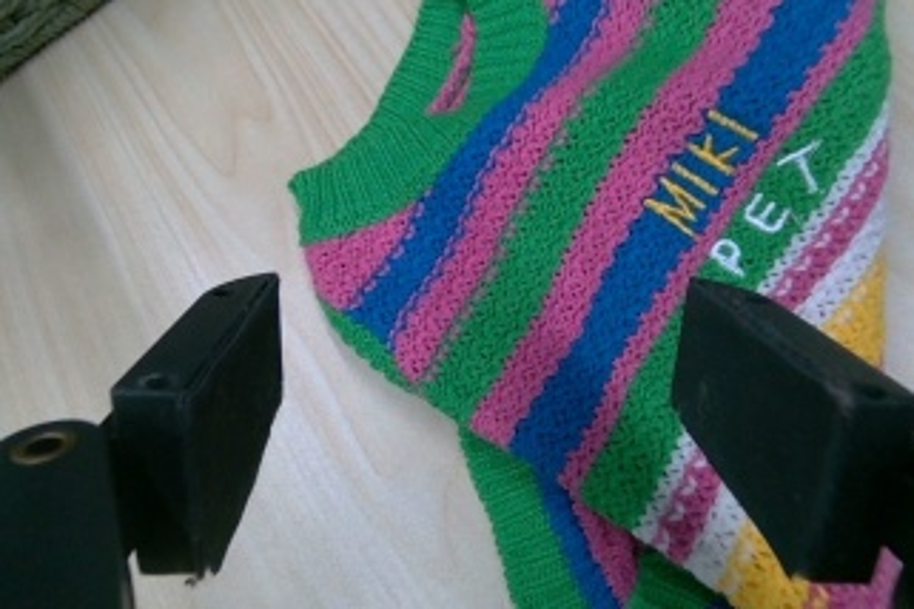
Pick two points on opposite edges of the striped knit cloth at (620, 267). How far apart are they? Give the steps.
Actual span ~ 14.2 cm
Endpoints: (310, 272), (882, 263)
Span in the image = sqrt((882 - 310)**2 + (272 - 263)**2) = 572 px
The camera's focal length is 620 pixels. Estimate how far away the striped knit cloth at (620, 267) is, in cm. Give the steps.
Distance from the camera = focal length * actual span / span in the image = 620 * 14.2 / 572 = 15.4 cm
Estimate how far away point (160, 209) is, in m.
0.216
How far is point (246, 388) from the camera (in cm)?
8.3
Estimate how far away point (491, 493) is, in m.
0.162
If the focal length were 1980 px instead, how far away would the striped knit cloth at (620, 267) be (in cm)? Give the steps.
Distance from the camera = focal length * actual span / span in the image = 1980 * 14.2 / 572 = 49.2 cm
